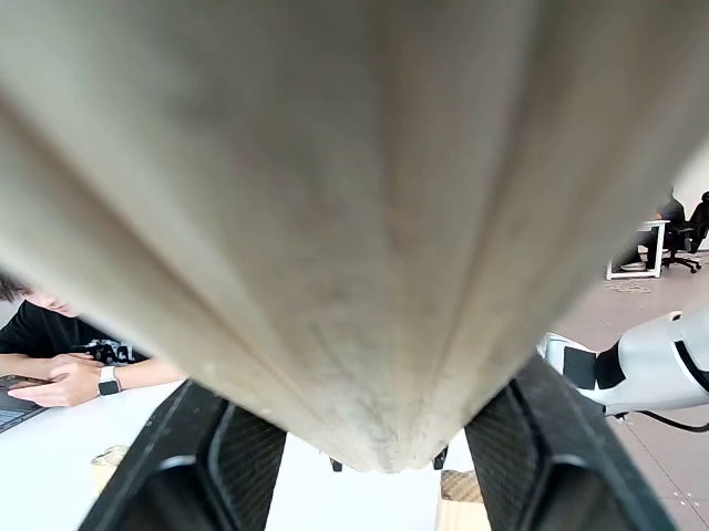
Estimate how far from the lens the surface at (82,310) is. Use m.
about 0.053 m
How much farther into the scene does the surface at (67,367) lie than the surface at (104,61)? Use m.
about 0.651 m
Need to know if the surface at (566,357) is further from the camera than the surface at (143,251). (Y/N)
Y
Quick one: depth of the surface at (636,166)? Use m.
about 0.046 m
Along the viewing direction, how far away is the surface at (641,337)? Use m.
about 0.295 m
